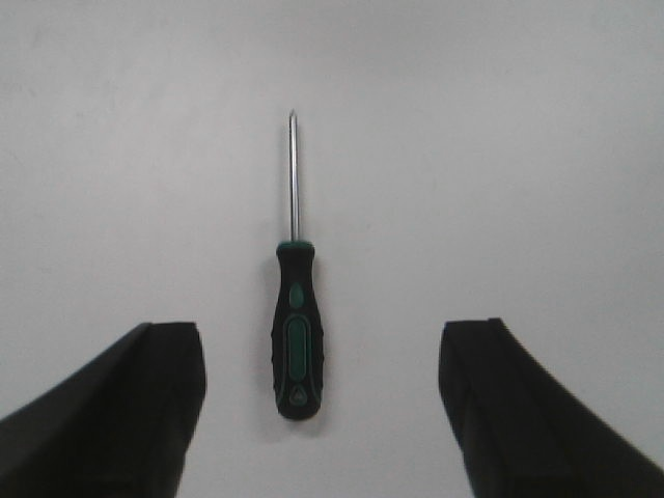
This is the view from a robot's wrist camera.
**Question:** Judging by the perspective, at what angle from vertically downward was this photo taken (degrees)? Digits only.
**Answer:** 14

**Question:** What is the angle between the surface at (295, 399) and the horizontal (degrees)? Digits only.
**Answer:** 16

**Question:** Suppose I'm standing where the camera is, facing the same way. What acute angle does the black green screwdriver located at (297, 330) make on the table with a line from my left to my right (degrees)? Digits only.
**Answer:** 88

